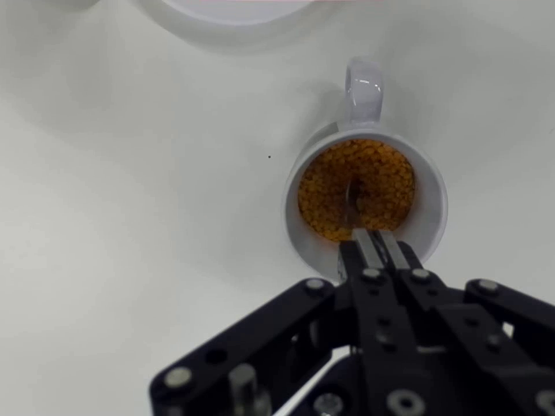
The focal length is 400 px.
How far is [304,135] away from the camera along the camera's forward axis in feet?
0.987

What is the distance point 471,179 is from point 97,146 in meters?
0.293

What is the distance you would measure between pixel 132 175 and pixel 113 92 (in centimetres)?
6.5

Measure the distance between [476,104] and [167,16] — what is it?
9.09 inches

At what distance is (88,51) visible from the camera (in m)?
0.301

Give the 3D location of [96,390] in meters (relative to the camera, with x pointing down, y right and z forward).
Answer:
(0.178, -0.175, 0.394)

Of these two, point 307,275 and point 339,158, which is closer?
point 339,158

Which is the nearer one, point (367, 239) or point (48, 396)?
point (367, 239)

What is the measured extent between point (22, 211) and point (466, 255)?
0.371 meters

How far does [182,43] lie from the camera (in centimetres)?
29.1

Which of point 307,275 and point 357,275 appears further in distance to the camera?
point 307,275

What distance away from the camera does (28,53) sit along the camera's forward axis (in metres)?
0.306

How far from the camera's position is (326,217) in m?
0.234

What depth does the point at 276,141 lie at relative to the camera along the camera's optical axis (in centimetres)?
30.4

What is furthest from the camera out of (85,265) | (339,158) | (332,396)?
(85,265)

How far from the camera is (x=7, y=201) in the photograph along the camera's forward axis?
1.128ft

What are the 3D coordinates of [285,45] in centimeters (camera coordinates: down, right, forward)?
(-11.6, 0.6, 28.4)

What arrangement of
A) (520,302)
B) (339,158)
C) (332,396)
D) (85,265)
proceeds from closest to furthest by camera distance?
(332,396), (520,302), (339,158), (85,265)

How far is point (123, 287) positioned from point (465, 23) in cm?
34.2

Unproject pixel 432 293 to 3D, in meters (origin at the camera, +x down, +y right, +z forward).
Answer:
(0.025, 0.046, 0.115)

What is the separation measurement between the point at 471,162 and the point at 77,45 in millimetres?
307

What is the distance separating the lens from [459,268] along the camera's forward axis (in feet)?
1.038

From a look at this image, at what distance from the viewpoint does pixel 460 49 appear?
271 millimetres
